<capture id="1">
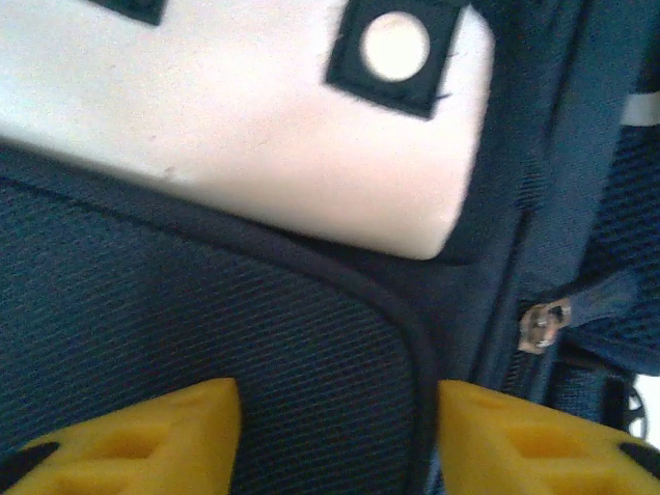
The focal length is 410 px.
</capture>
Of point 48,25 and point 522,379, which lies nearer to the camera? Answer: point 48,25
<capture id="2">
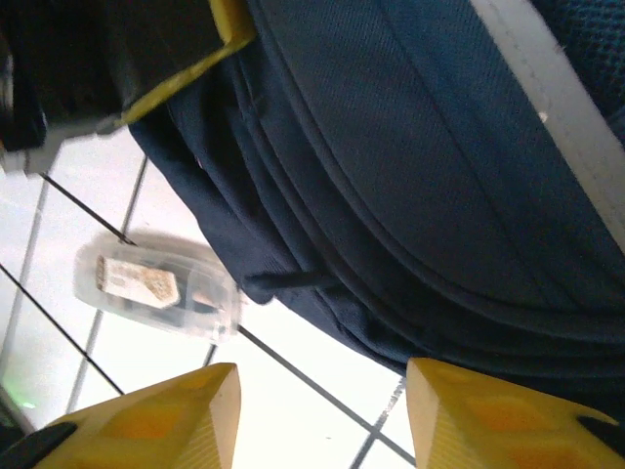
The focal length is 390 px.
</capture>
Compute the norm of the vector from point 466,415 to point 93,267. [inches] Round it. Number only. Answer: 10
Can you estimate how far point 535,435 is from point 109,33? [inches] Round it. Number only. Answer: 5
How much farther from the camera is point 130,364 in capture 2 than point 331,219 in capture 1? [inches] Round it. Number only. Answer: 6
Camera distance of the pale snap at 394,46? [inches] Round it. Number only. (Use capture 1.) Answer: 4
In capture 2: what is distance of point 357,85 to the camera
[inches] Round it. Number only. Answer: 4
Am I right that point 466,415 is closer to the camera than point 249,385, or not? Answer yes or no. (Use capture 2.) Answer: Yes
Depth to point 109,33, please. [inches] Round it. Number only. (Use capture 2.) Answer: 4
